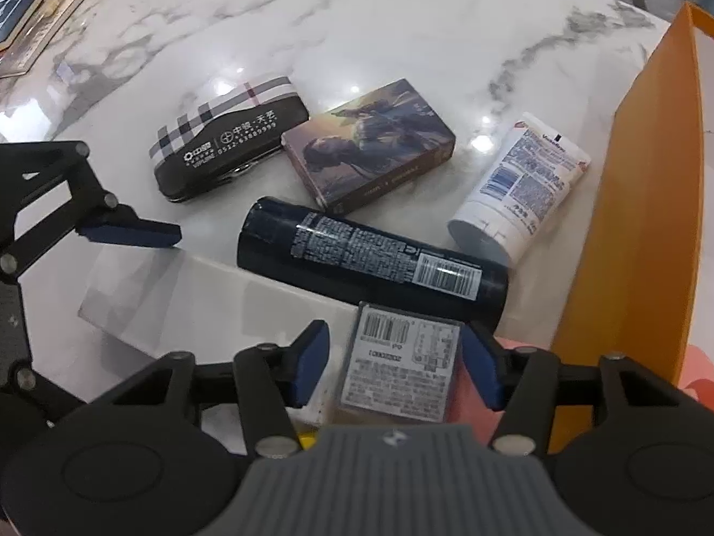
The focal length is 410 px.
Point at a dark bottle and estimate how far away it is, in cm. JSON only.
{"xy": [347, 261], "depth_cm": 18.9}
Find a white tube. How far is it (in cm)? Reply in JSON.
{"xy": [536, 168], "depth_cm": 22.8}
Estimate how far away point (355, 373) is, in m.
0.155
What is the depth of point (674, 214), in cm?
12.5
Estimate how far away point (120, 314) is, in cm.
17.4
